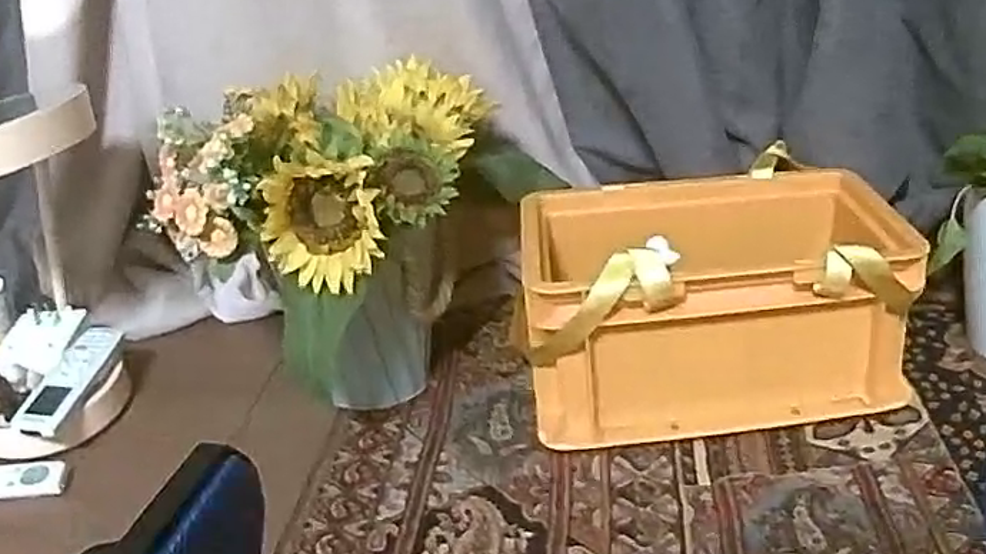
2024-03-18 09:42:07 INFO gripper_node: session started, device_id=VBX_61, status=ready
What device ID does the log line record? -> The log line records the device ID VBX_61.
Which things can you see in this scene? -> I can see sunflowers in a metal-looking bucket, smaller peach flowers, an orange crate with yellow straps, a patterned rug, curtains, remote controls and some green leaves.
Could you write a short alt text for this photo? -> A bucket of sunflowers stands beside an orange crate on a patterned rug, with curtains behind.
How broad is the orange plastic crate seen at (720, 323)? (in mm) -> 299
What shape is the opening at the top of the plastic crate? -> The opening of the crate is rectangular.
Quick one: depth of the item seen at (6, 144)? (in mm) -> 550
